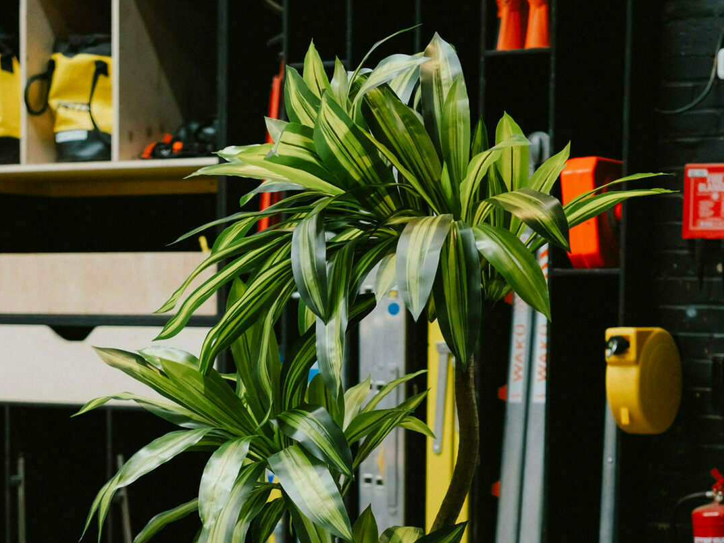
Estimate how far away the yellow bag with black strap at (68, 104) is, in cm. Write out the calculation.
Endpoints: (67, 38), (67, 160)
Physical size ≈ 37.0 cm
Apparent size = 160 - 38 = 122 px
Focal length ≈ 1690 px
Depth = focal length * physical size / apparent size = 1690 * 37.0 / 122 = 512.5 cm
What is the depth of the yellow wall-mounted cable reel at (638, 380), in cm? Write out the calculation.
Endpoints: (642, 326), (642, 433)
Physical size ≈ 27.2 cm
Apparent size = 433 - 326 = 107 px
Depth = focal length * physical size / apparent size = 1690 * 27.2 / 107 = 429.6 cm
